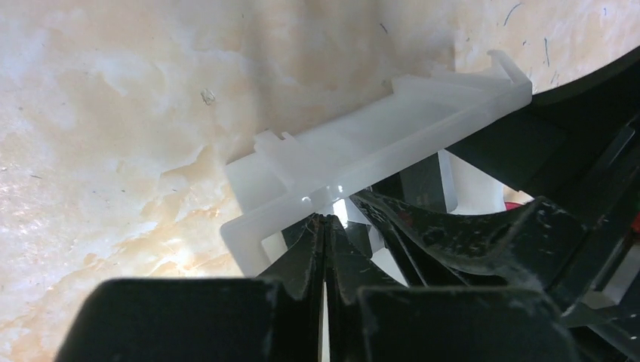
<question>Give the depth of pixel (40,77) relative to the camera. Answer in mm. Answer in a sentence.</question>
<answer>From where the picture was taken, pixel (40,77) is about 131 millimetres away.</answer>
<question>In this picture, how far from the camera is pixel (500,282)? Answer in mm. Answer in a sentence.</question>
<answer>The camera is separated from pixel (500,282) by 76 millimetres.</answer>
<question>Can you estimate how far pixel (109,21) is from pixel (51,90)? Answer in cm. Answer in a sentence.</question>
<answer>Pixel (51,90) and pixel (109,21) are 3.7 centimetres apart.</answer>
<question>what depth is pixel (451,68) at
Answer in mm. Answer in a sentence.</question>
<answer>The z-distance from the camera to pixel (451,68) is 216 millimetres.</answer>
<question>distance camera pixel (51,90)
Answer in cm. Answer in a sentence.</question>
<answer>The distance between the lens and pixel (51,90) is 13.4 centimetres.</answer>
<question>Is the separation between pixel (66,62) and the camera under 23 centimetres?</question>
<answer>yes</answer>
